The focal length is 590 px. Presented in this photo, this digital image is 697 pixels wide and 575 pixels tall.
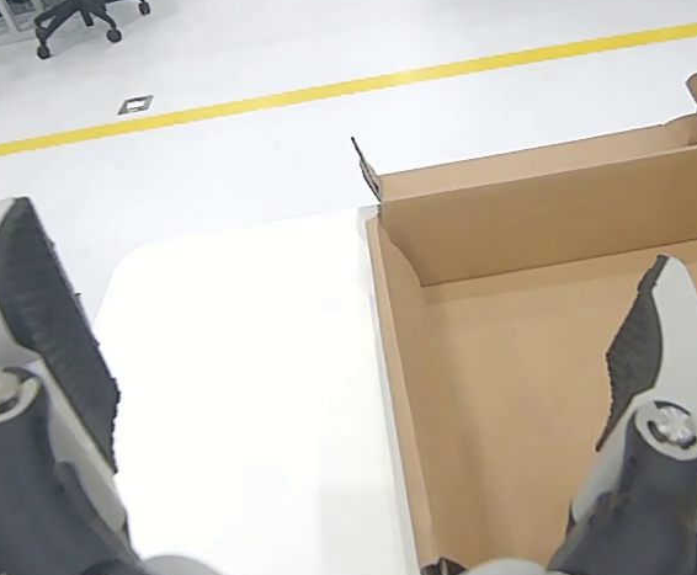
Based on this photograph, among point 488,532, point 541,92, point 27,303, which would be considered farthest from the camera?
point 541,92

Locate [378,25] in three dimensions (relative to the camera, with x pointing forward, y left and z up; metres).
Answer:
(2.452, -0.132, 1.132)

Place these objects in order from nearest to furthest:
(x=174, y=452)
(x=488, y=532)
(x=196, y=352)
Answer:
(x=488, y=532) < (x=174, y=452) < (x=196, y=352)

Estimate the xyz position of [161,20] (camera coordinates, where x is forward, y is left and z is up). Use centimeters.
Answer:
(294.9, 98.3, 140.2)

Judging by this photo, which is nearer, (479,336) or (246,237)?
(479,336)

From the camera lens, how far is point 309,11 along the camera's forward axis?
8.781ft

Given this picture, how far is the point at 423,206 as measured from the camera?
0.390m

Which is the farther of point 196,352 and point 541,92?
point 541,92

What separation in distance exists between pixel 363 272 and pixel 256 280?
8.3 cm

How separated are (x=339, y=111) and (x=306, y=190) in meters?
0.430

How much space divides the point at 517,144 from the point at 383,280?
60.07 inches

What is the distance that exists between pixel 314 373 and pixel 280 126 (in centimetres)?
174.2

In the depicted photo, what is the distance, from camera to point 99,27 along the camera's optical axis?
3094 mm

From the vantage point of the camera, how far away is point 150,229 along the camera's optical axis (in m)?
1.732

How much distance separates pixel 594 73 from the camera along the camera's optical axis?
1.914 metres

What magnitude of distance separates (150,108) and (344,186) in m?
1.035

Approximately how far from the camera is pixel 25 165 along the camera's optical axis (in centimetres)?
212.0

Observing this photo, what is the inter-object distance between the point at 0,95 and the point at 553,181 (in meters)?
2.979

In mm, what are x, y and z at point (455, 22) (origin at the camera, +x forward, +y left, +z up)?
(2348, -444, 1095)

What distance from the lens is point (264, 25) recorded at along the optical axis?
2.667 m

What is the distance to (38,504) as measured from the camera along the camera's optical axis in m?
0.074

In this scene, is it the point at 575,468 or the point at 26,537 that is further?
the point at 575,468

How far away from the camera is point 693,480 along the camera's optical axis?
7.8 centimetres
